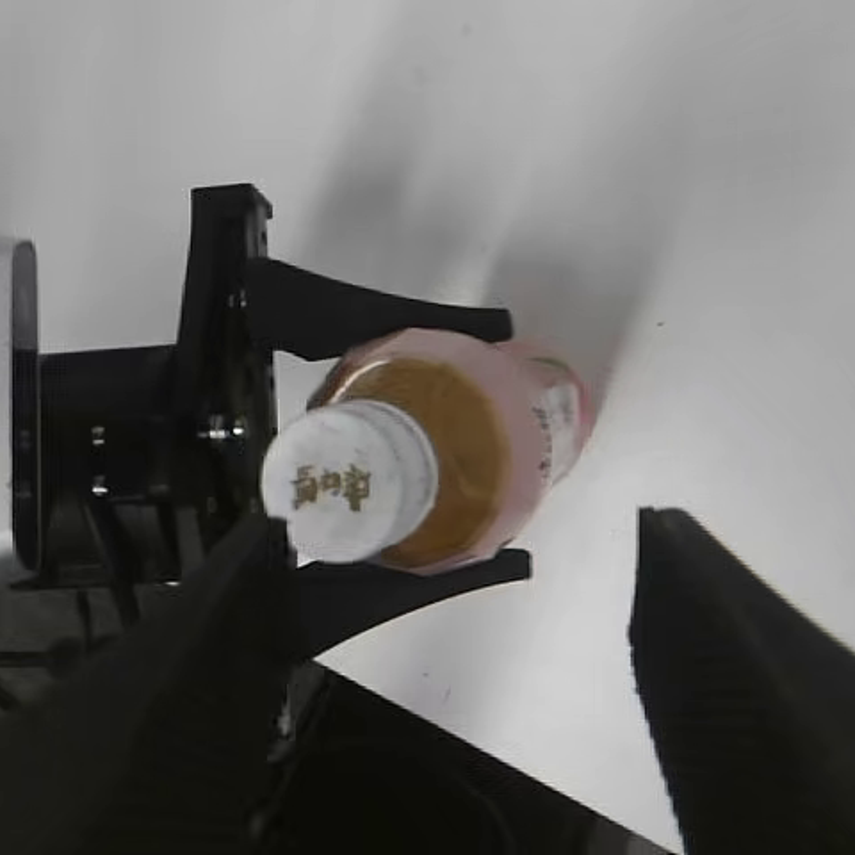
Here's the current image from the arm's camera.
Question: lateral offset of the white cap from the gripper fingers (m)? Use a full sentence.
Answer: Laterally, the white cap lies away from the gripper tips by 0.020 m left.

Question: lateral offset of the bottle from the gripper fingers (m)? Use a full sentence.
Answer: Laterally, the bottle lies away from the gripper tips by 0.004 m left.

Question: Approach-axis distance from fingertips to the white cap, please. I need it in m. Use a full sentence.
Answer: Moving straight along its axis, the tool tip reaches the level of the white cap after 0.040 m.

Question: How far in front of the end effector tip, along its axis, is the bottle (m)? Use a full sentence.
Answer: In the gripper's forward direction, the gap from the tips to the bottle measures 0.072 m.

